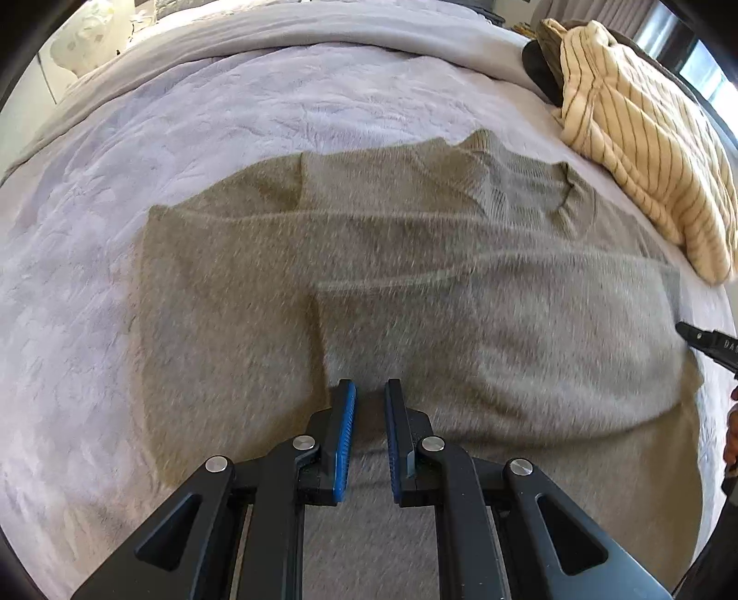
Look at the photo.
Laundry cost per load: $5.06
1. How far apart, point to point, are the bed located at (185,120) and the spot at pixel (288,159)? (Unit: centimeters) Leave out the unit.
14.5
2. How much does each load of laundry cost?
$5.06
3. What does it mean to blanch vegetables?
Boil them briefly, then cool them in ice water.
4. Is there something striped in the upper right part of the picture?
Yes, a cream-coloured fabric item with dark stripes is there.
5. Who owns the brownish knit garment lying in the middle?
I can't tell from the photo who owns it.
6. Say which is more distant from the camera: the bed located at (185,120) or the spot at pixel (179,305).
bed located at (185,120)
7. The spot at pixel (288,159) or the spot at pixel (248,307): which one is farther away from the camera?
spot at pixel (288,159)
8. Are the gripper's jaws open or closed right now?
The gripper is open, with a gap between its two jaws.
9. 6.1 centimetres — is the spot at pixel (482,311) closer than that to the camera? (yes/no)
no
